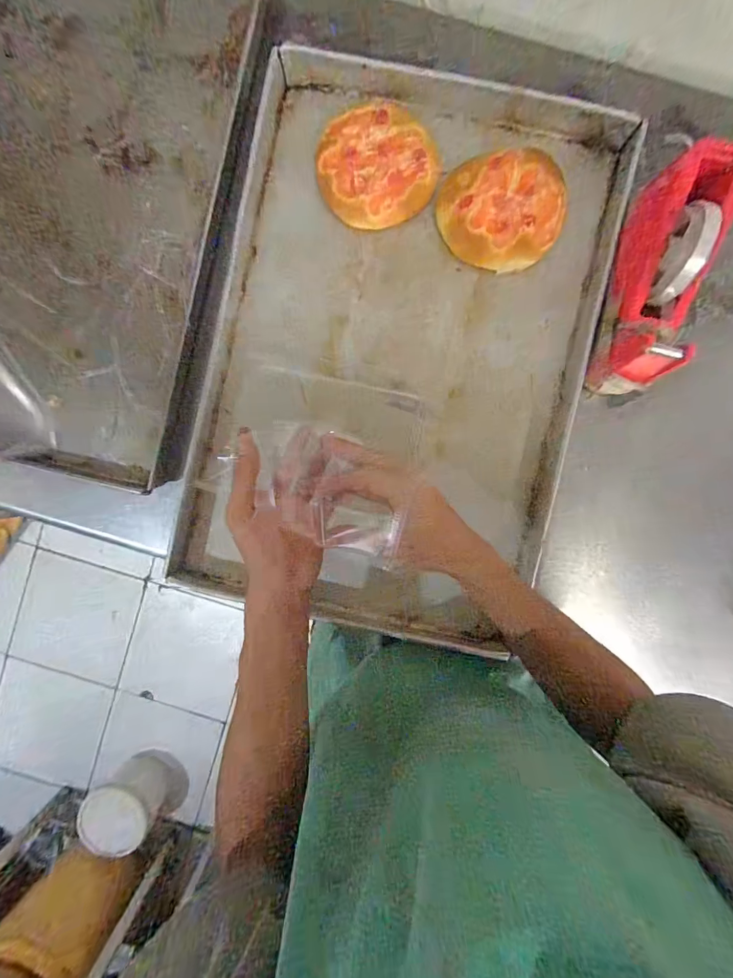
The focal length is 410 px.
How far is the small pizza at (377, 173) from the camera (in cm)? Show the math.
Edges: (377, 99), (377, 231)
True span ≈ 14.5 cm
Span in pixels = 231 − 99 = 132 px
Depth = focal length × true span ÷ span in pixels = 410 × 14.5 ÷ 132 = 45.0 cm
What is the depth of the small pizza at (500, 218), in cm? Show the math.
Edges: (434, 210), (566, 210)
True span ≈ 14.5 cm
Span in pixels = 566 − 434 = 132 px
Depth = focal length × true span ÷ span in pixels = 410 × 14.5 ÷ 132 = 45.0 cm
